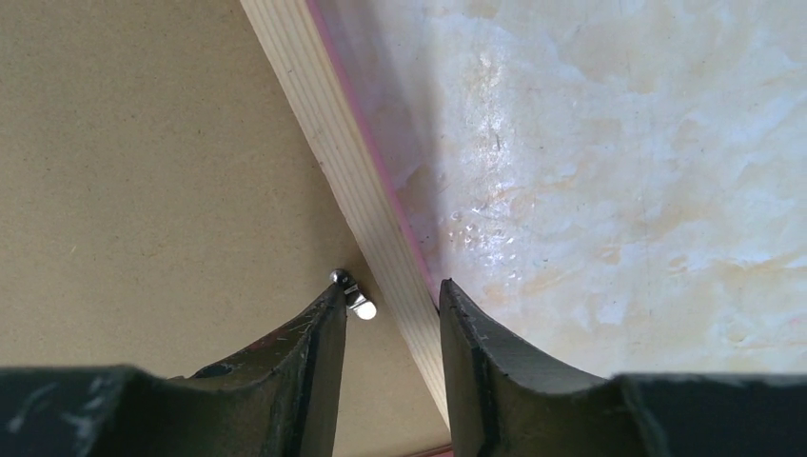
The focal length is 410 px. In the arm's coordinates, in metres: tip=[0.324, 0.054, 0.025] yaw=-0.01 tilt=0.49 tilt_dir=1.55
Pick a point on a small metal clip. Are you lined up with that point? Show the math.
Small metal clip: at (363, 307)
Where the gripper would land: (393, 280)
Offset right in the image ≈ -0.012 m
Offset up in the image ≈ -0.014 m
Image right, in the arm's axes = (cos(yaw), sin(yaw)) = (cos(-0.01), sin(-0.01)) = (1.000, -0.010)
Image up, in the arm's axes = (-sin(yaw), cos(yaw)) = (0.010, 1.000)
Move = offset right * image right + offset up * image up = -0.012 * (1.000, -0.010) + (-0.014) * (0.010, 1.000) = (-0.012, -0.014) m
Target = tip + move = (0.324, 0.054) + (-0.012, -0.014) = (0.312, 0.040) m
Length of the move = sqrt((-0.012)^2 + (-0.014)^2) = 0.018 m
Lined up (within 0.02 m)? 0.018 < 0.02, so yes
